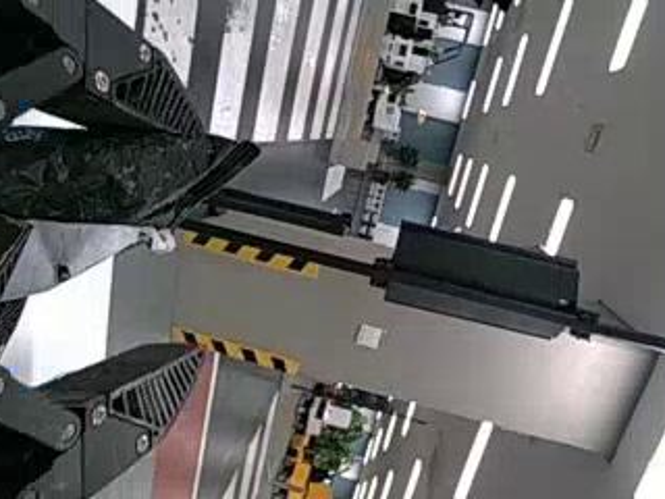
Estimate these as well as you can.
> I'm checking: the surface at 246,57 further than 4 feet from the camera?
yes
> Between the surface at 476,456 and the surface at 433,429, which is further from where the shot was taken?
surface at 433,429
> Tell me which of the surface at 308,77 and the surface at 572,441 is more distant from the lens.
surface at 308,77
